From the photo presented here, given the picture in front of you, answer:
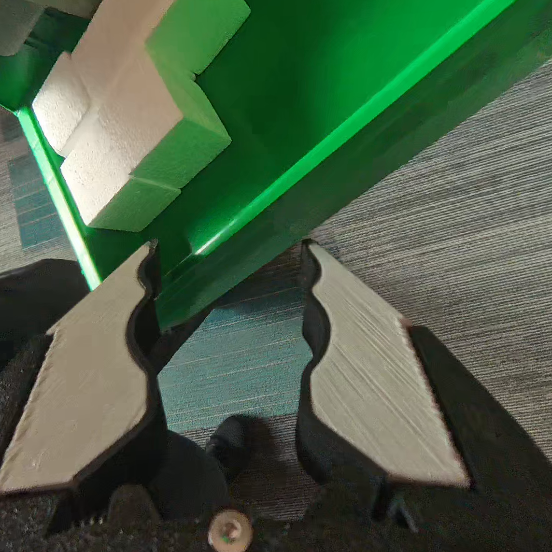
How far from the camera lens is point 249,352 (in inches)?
39.32

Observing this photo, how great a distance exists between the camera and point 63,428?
0.213ft

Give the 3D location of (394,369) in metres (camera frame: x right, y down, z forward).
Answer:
(0.024, 0.020, 0.085)

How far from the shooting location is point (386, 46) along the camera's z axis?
0.640 ft

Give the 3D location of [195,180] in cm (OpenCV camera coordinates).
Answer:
(-5.4, -6.1, 24.6)

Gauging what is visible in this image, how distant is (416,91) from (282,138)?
0.11 meters

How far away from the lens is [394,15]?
0.636ft

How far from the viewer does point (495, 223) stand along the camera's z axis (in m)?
0.94

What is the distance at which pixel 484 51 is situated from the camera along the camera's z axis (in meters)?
0.13

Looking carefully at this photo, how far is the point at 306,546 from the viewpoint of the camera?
0.05 m

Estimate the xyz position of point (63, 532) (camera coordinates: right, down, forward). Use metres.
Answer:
(-0.031, 0.038, 0.053)

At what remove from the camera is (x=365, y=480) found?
0.07 meters

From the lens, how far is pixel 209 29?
0.22m
